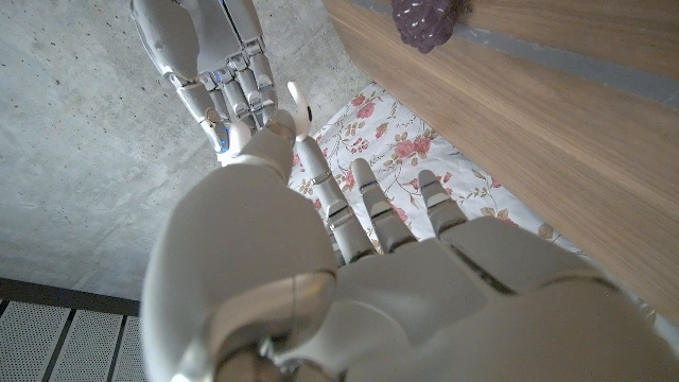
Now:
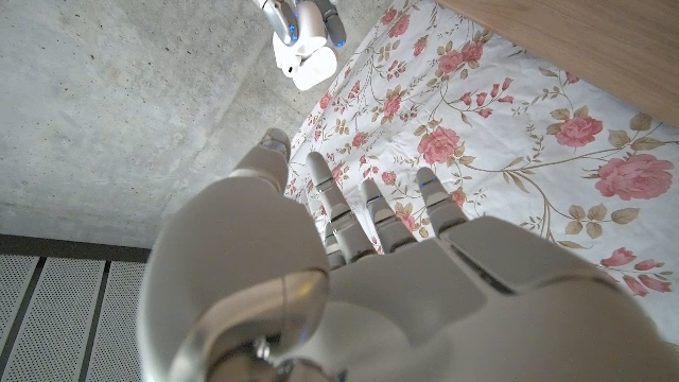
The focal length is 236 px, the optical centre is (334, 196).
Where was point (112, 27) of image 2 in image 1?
[89, 59]
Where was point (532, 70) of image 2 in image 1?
[466, 170]
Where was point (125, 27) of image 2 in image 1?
[103, 62]
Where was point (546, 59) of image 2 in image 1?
[477, 164]
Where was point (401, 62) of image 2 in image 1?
[365, 140]
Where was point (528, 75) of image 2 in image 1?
[464, 174]
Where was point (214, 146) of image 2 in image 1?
[174, 186]
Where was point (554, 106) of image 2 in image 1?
[483, 204]
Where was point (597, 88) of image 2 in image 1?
[514, 196]
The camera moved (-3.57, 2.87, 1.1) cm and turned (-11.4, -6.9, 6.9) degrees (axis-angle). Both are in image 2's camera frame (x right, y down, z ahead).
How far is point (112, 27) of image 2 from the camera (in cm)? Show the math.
Same point in image 1: (89, 59)
Lens distortion: small, but non-square pixels can throw off triangulation
Estimated depth ≈ 63.9 cm
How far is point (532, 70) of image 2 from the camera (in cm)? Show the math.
Same point in image 1: (466, 170)
Lens distortion: small, but non-square pixels can throw off triangulation
Estimated depth ≈ 42.6 cm
